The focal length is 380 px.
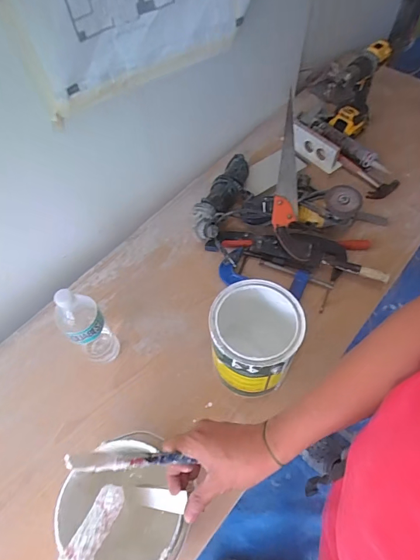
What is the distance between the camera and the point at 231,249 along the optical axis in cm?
97.7

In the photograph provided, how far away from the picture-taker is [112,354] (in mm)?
824

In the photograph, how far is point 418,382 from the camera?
0.345m

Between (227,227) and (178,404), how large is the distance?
480mm

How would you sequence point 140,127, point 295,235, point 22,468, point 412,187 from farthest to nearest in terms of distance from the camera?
point 140,127
point 412,187
point 295,235
point 22,468

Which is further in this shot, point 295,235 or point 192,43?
point 295,235

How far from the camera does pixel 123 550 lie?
2.072ft

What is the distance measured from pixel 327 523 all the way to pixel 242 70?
1.051 meters

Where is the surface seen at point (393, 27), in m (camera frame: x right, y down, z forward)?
(0.797, -1.100, 1.645)

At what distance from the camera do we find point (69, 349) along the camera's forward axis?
2.754 ft

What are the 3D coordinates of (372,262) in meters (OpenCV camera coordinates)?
(0.420, -0.046, 0.979)

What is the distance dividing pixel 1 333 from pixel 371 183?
116.5 centimetres

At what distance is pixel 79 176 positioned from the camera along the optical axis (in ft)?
5.200

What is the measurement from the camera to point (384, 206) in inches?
41.06

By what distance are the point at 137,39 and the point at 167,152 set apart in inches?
27.37

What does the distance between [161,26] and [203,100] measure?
1.288 ft

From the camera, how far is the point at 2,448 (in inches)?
29.15

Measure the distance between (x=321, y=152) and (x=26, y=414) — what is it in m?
1.007

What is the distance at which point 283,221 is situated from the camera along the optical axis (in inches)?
36.54

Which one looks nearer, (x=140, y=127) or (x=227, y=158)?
(x=227, y=158)

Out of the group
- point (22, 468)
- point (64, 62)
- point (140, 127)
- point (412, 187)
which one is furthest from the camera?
point (140, 127)

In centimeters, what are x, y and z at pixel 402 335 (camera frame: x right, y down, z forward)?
(19.4, 5.6, 38.2)
